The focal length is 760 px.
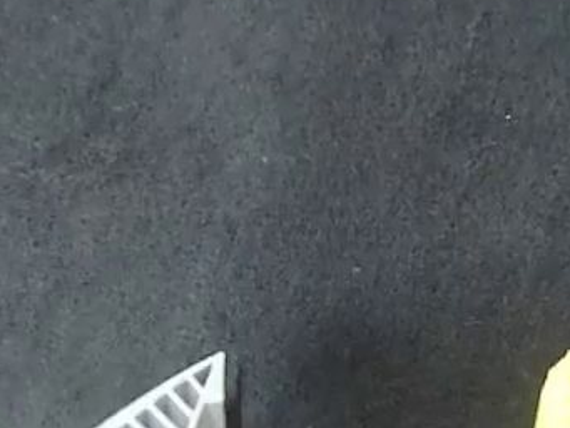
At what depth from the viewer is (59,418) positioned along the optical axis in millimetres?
150

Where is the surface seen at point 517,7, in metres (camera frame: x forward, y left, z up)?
(0.147, -0.044, 0.039)

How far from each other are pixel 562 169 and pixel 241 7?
69mm

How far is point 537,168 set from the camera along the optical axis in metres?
0.145

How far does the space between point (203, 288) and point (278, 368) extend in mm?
22

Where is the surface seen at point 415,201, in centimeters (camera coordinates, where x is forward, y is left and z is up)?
(14.6, -2.5, 0.2)

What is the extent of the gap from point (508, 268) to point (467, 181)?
18 mm

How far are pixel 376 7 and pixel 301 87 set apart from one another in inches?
0.82

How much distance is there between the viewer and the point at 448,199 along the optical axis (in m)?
0.146

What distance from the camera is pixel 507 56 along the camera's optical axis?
14.6 cm

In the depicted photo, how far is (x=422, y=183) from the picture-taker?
0.146 m

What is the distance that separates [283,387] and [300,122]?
5.2 centimetres

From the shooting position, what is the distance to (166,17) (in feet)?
0.499

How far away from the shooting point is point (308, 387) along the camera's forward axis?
0.479ft

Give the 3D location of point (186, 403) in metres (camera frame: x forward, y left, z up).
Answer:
(0.117, 0.015, -0.030)

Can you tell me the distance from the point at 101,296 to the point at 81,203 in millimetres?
19

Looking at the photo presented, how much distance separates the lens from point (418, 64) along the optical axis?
14.8 centimetres

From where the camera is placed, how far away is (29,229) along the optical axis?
0.500 ft
